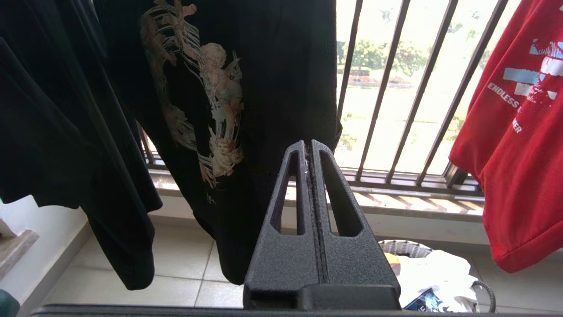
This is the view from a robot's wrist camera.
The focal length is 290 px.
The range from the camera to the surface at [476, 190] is 47.3 inches.
